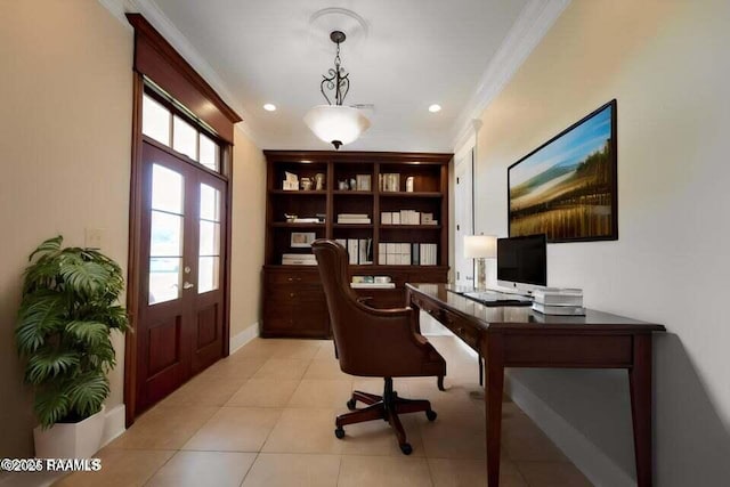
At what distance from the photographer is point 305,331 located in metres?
4.32

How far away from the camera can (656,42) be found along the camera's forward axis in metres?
1.30

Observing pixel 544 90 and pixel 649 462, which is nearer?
pixel 649 462

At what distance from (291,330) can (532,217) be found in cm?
317

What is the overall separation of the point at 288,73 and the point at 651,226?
2.74m

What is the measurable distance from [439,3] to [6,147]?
2.31 m

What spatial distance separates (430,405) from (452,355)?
1440mm

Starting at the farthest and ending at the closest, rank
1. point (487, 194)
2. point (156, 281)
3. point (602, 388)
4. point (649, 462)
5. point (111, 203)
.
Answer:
1. point (487, 194)
2. point (156, 281)
3. point (111, 203)
4. point (602, 388)
5. point (649, 462)

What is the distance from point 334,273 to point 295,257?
2.77 metres

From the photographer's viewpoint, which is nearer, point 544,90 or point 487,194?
point 544,90

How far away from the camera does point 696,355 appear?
1.14 metres

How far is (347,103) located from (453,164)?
5.90 feet

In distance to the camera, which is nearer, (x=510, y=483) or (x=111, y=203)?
(x=510, y=483)

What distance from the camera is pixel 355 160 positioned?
4488 millimetres

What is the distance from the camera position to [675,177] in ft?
3.99

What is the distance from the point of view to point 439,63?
274cm

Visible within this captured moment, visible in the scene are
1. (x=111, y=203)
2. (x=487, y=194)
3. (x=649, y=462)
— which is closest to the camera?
(x=649, y=462)

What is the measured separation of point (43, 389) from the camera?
1.50m

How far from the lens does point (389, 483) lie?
160 cm

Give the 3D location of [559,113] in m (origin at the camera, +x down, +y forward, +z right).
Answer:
(-0.74, 1.94, 1.11)

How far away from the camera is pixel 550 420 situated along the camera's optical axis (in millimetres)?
1996

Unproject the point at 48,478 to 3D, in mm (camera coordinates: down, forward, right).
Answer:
(1066, 1544, -1436)

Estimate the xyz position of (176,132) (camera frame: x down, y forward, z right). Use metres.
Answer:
(-0.89, 2.75, -1.52)
